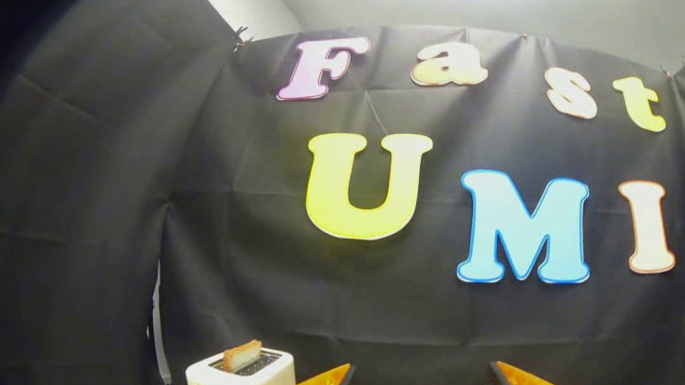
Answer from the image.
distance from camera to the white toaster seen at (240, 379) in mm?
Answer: It's 353 mm away.
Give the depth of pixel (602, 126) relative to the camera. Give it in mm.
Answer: Somewhere near 639 mm.
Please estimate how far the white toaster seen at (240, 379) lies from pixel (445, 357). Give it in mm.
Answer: Best guess: 417 mm.
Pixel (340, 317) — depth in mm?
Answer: 618 mm, roughly.
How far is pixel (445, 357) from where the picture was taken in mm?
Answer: Its depth is about 529 mm.
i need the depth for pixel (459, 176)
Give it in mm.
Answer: That's 675 mm.
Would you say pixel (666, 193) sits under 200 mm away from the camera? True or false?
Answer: False
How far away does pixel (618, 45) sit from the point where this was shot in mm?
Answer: Around 715 mm.
